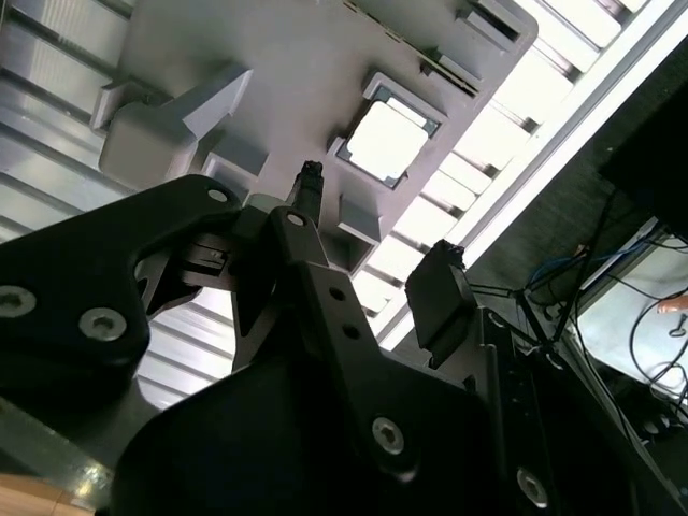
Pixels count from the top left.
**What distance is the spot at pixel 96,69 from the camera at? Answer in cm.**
Looks like 28.0 cm.

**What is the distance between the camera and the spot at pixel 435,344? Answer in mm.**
Around 131 mm.

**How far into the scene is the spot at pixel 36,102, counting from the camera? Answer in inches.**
Roughly 11.5 in.

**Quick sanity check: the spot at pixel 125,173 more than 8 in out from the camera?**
no

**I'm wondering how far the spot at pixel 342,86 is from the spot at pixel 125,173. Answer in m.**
My estimate is 0.161 m.

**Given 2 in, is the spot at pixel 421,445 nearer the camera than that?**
no

